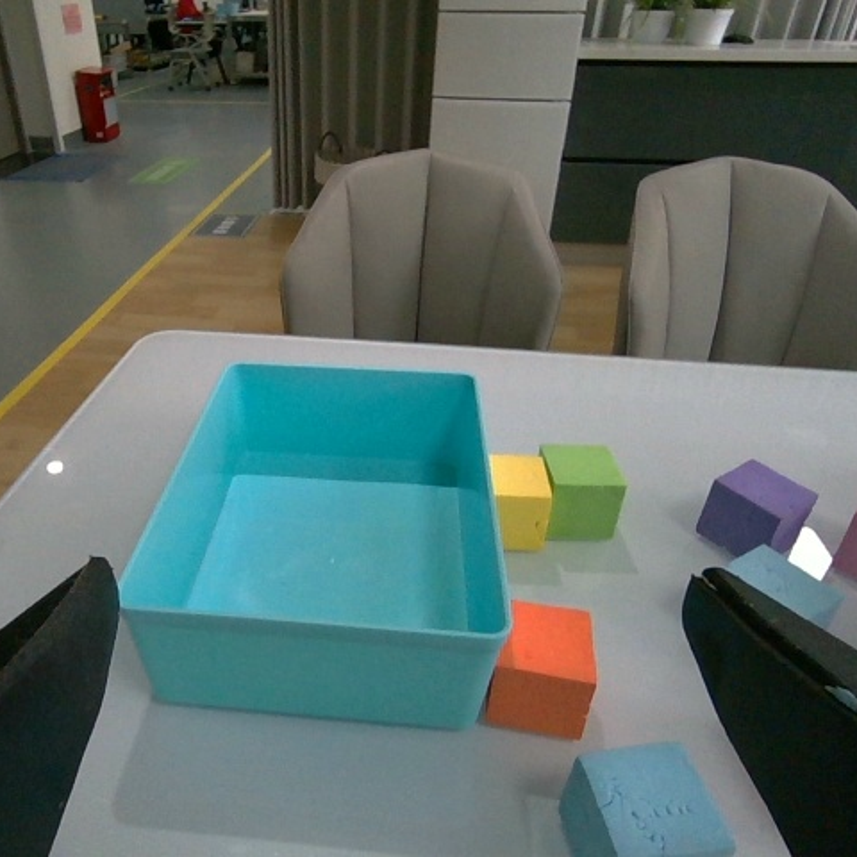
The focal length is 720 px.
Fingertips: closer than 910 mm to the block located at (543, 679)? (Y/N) Y
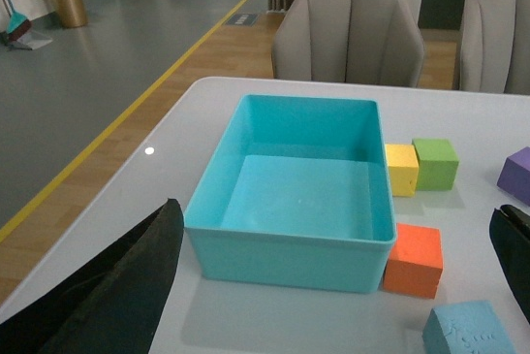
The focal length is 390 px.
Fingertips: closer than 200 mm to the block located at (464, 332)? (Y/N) N
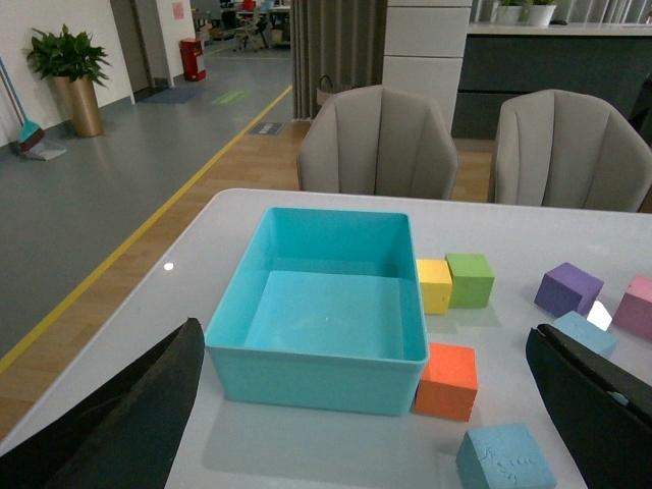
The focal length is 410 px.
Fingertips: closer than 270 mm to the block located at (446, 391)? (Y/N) N
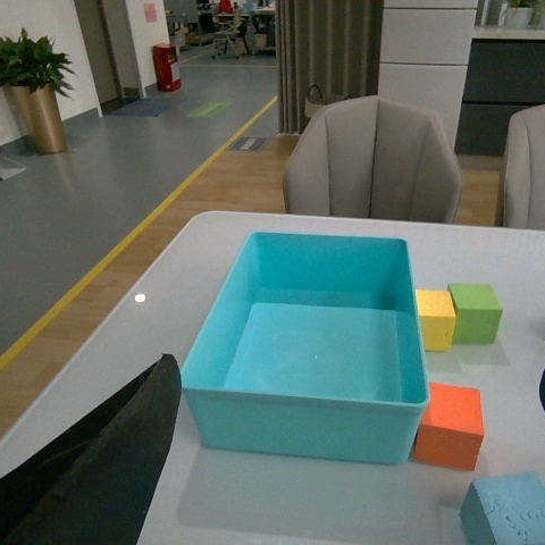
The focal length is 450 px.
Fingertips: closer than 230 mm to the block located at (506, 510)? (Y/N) N
